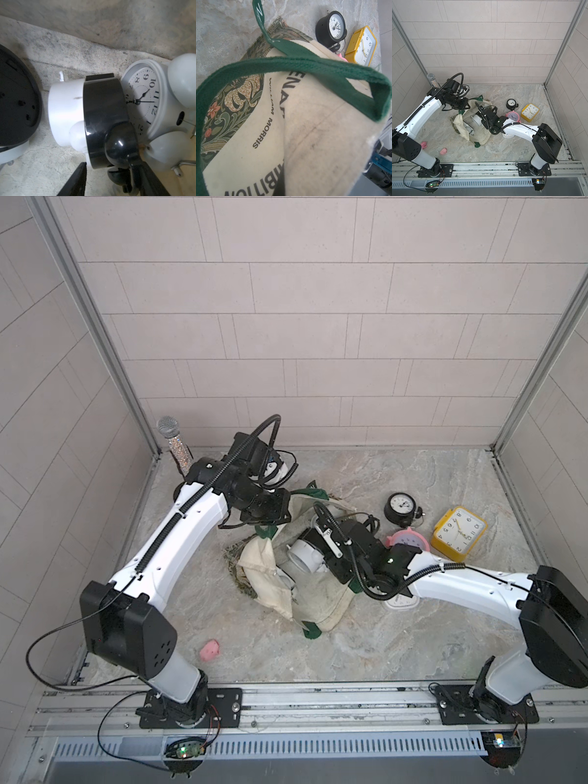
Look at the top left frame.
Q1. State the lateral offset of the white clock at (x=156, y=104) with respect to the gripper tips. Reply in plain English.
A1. The arm's lateral step to align the jaws with the white clock at (x=156, y=104) is 0.043 m right.

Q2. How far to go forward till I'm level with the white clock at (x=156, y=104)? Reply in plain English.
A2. The approach depth from the fingertips to the white clock at (x=156, y=104) is about 0.039 m.

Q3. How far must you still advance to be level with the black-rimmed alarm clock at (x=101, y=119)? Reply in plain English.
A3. The remaining forward travel before the fingers are even with the black-rimmed alarm clock at (x=101, y=119) is 0.022 m.

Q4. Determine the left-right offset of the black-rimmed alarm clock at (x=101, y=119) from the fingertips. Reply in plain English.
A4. The lateral offset of the black-rimmed alarm clock at (x=101, y=119) from the gripper fingertips is 0.011 m left.

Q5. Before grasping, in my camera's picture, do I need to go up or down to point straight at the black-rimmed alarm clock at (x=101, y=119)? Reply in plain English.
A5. For pointing at the black-rimmed alarm clock at (x=101, y=119), the required shift in the wrist image is up.

